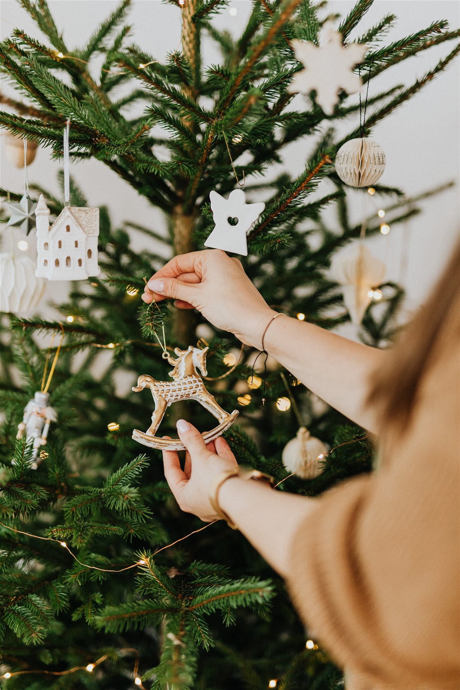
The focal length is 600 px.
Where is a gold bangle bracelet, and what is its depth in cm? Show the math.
Location: (228, 476)
Edge pixels: (211, 506), (258, 470)
Span in pixels = sqrt((258 - 211)^2 + (506 - 470)^2) = 59 px
Real span ≈ 5.1 cm
Depth = focal length * real span / span in pixels = 600 * 5.1 / 59 = 51.9 cm
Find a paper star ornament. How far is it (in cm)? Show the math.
Location: (327, 69)
Edge pixels: (306, 93), (351, 43)
Span in pixels = sqrt((351 - 306)^2 + (93 - 43)^2) = 67 px
Real span ≈ 6.4 cm
Depth = focal length * real span / span in pixels = 600 * 6.4 / 67 = 57.3 cm
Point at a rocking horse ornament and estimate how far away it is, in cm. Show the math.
Location: (180, 392)
Edge pixels: (161, 448), (198, 349)
Span in pixels = sqrt((198 - 161)^2 + (448 - 349)^2) = 106 px
Real span ≈ 11.4 cm
Depth = focal length * real span / span in pixels = 600 * 11.4 / 106 = 64.5 cm
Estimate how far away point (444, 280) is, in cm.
42.0
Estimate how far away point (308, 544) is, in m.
0.419
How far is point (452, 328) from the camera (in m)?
0.419
